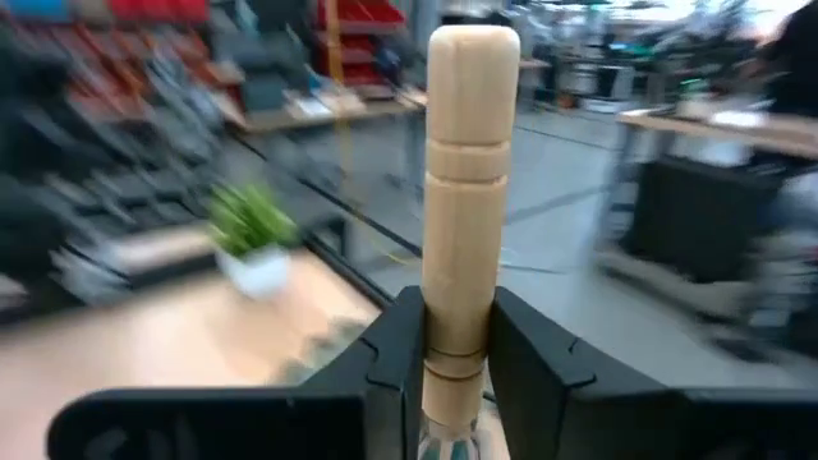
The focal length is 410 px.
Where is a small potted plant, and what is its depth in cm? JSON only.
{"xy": [253, 229], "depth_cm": 55.5}
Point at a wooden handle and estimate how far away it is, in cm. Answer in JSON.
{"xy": [473, 50], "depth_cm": 7.1}
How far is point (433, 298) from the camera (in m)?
0.091
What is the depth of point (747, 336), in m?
1.860
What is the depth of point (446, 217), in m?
0.082
